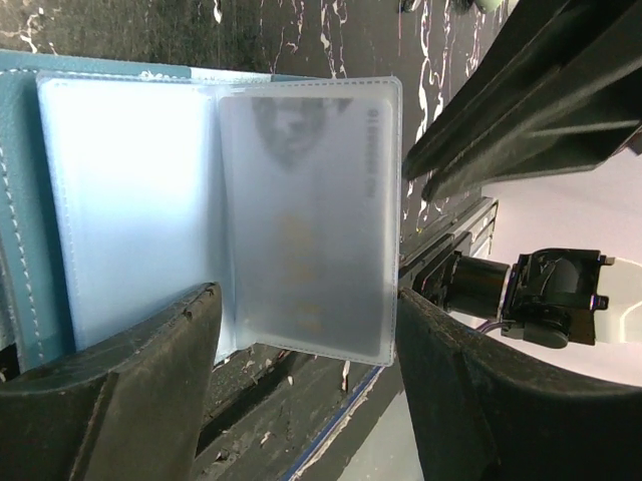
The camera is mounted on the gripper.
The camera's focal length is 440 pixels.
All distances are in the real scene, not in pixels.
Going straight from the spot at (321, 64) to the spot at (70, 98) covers 5 inches.
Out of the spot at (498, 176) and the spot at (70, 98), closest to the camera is the spot at (70, 98).
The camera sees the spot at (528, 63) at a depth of 6 inches.
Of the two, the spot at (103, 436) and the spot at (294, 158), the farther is the spot at (294, 158).
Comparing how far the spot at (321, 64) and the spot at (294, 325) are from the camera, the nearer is the spot at (294, 325).
